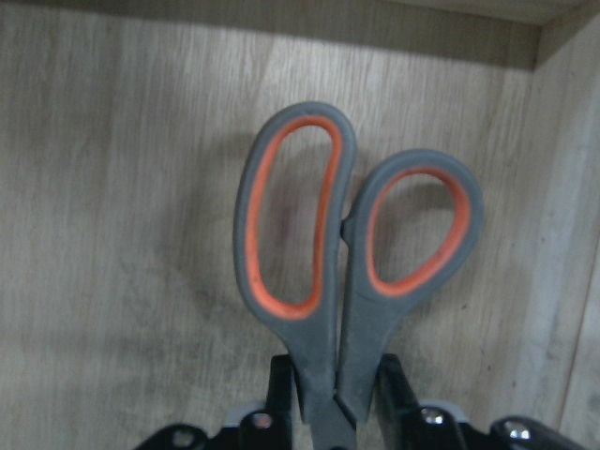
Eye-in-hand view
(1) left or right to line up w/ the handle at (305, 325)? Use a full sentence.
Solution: The handle at (305, 325) is positioned to the gripper's left.
